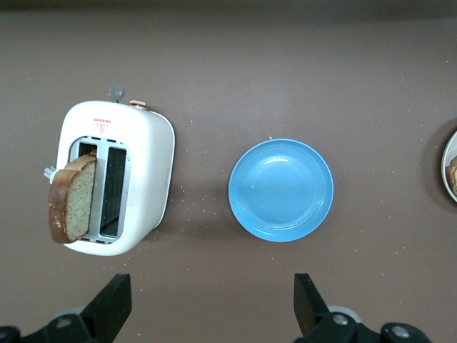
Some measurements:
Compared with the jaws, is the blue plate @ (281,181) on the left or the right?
Should be right.
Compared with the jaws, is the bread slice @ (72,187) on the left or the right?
Should be left.
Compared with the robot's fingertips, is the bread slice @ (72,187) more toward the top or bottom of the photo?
The bread slice @ (72,187) is closer to the top edge than the robot's fingertips.
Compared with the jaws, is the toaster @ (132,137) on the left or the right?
Should be left.
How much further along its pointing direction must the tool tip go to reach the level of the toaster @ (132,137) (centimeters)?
22.1 centimeters more.
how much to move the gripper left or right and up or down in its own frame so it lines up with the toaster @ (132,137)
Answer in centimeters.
The alignment correction needed for the toaster @ (132,137) in the gripper's frame is 12.4 centimeters to the left and 9.4 centimeters up.
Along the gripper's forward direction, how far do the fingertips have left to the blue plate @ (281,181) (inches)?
14.8 inches from the fingertips.
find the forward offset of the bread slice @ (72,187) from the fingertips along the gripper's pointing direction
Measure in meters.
Something like 0.167 meters.
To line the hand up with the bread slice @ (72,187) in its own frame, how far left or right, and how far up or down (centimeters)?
It's 17.9 centimeters to the left and 3.2 centimeters up in the gripper's frame.
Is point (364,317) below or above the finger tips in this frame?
Point (364,317) appears below the finger tips in the frame.
